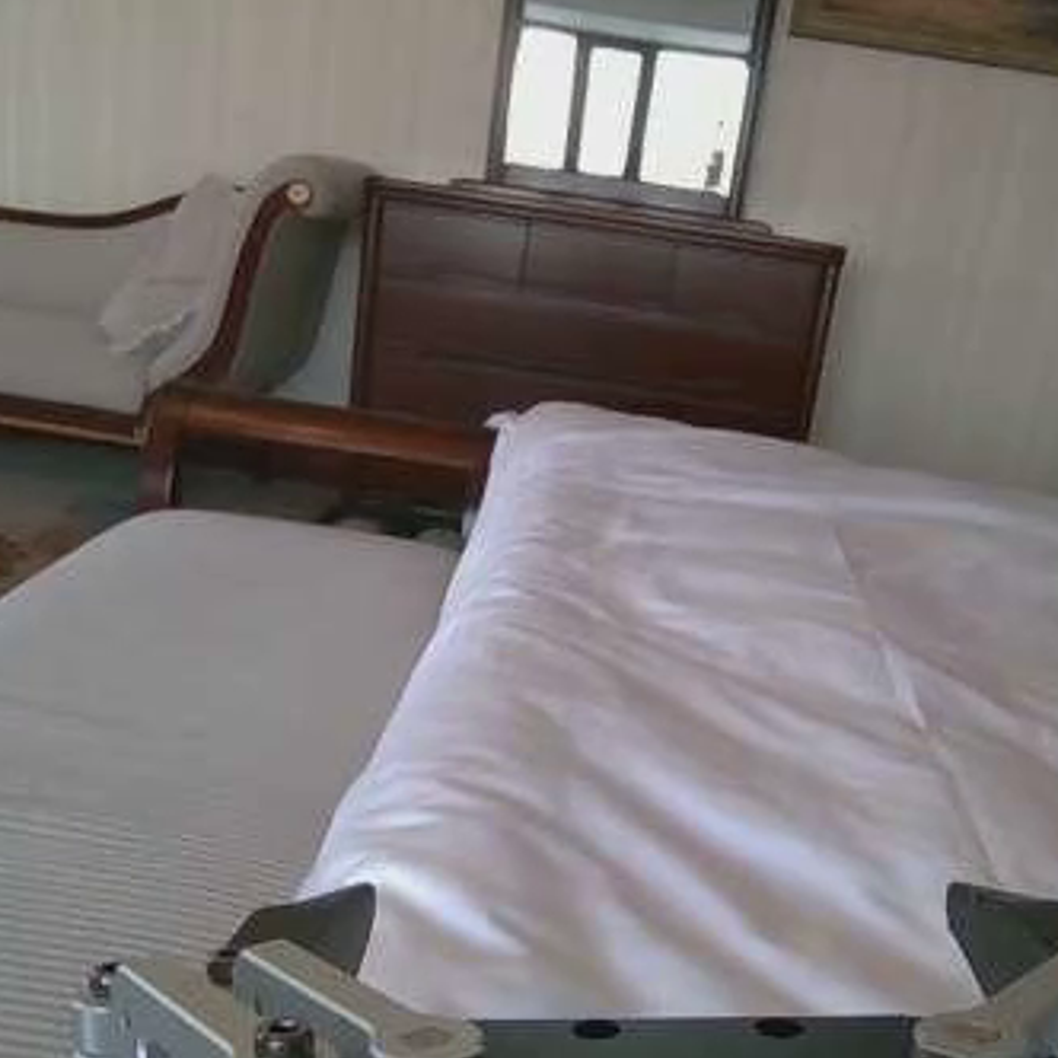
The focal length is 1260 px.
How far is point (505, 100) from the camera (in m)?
3.276
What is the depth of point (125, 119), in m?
3.375
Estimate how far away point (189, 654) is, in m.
1.150
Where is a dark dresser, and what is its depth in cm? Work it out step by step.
Pixel: (508, 301)
Edges: (362, 287), (822, 355)
Apparent span = √((822 - 362)² + (355 - 287)²) = 465 px
Actual span ≈ 112.3 cm
Distance from the camera = focal length × actual span / apparent span = 1260 × 112.3 / 465 = 304.3 cm
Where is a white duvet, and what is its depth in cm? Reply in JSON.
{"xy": [740, 693], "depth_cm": 79.9}
